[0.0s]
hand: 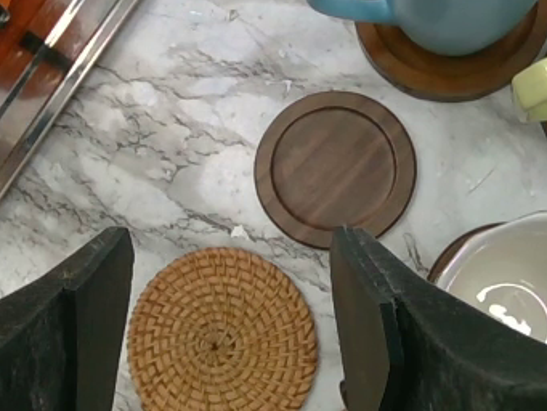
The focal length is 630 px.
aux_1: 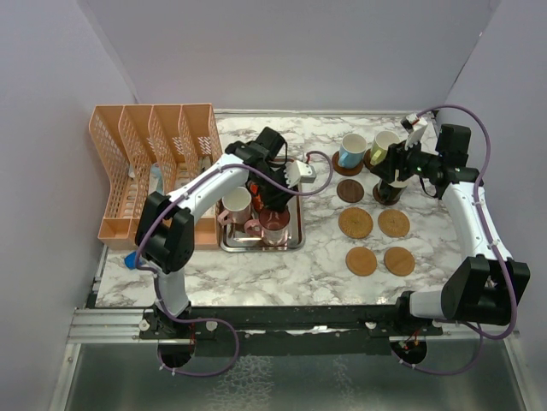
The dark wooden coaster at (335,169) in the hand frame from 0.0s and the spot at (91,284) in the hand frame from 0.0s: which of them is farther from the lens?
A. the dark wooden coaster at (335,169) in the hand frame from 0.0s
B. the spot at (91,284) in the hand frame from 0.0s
A
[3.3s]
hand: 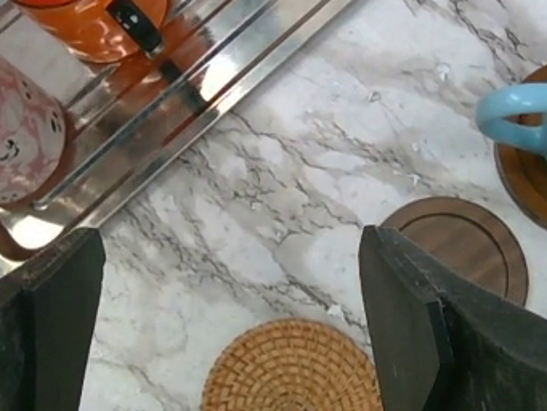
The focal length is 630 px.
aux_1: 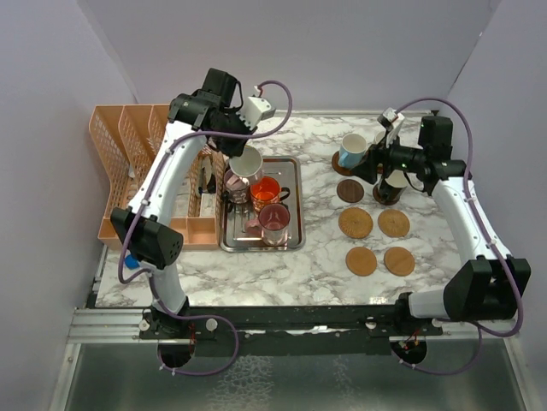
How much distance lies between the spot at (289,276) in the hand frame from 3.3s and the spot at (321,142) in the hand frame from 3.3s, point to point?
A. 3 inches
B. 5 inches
A
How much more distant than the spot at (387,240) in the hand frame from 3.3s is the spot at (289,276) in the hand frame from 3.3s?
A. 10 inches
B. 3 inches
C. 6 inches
A
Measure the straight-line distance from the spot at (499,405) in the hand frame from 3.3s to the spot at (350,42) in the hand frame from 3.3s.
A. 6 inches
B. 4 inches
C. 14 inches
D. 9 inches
C
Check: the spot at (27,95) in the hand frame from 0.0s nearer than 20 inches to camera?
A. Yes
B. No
A
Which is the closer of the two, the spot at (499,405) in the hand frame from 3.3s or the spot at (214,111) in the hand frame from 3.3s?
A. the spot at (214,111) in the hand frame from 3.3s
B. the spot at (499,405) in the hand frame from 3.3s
B
